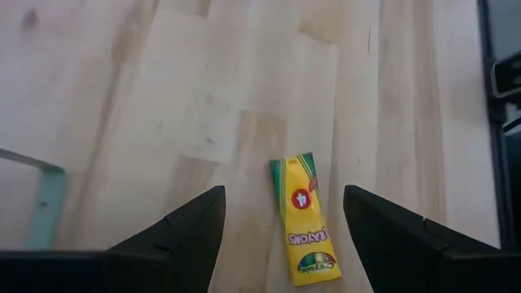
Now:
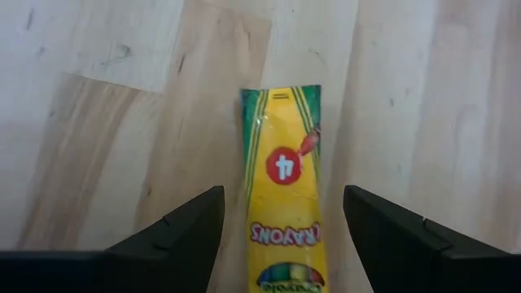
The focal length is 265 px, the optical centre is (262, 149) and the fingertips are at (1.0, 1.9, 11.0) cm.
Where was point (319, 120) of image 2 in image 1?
[315, 172]
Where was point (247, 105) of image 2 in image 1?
[275, 168]
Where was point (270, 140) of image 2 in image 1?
[291, 186]
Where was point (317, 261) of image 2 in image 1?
[328, 248]
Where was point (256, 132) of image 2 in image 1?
[282, 182]
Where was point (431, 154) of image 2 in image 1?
[386, 190]
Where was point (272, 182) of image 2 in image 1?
[296, 209]
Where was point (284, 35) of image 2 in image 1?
[294, 128]
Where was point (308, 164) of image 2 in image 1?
[313, 196]
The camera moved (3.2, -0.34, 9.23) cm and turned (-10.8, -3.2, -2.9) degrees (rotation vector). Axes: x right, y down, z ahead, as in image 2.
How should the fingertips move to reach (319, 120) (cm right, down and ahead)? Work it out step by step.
In image 1: (315, 172)
Lens distortion: small, but there's too little parallax to triangulate reliably
Depth ≈ 11.1 cm
Right of the camera = (x - centre x) * depth / focal length = (319 - 262) * 11.1 / 265 = 2.4 cm
Down from the camera = (y - centre y) * depth / focal length = (120 - 149) * 11.1 / 265 = -1.2 cm
Offset = (right, down, depth) - fingertips = (2.4, -1.2, 11.1) - (1.0, 1.9, 11.0) = (1.4, -3.1, 0.1) cm
If I closed now, would that point be between the fingertips? no
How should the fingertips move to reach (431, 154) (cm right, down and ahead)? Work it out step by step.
In image 1: (386, 190)
Lens distortion: small
Corrected for the turn = (386, 190) rotated by (10.8, 3.2, 2.9) degrees = (402, 147)
Parallax in x = 402 - 431 = -29 px
Pixels from centre = 402 - 262 = 140 px
Depth = (focal length * move right - pixels from centre * move ahead) / parallax = (265 * 3.2 - 140 * 9.23) / (-29) = (848 - 1292.2) / (-29) = -444.2 / (-29) = 15.3 cm
Right of the camera = (x - centre x) * depth / focal length = (431 - 262) * 15.3 / 265 = 9.8 cm
Down from the camera = (y - centre y) * depth / focal length = (154 - 149) * 15.3 / 265 = 0.3 cm
Offset = (right, down, depth) - fingertips = (9.8, 0.3, 15.3) - (1.0, 1.9, 11.0) = (8.8, -1.6, 4.3) cm
If I closed now, would that point be between the fingertips? no
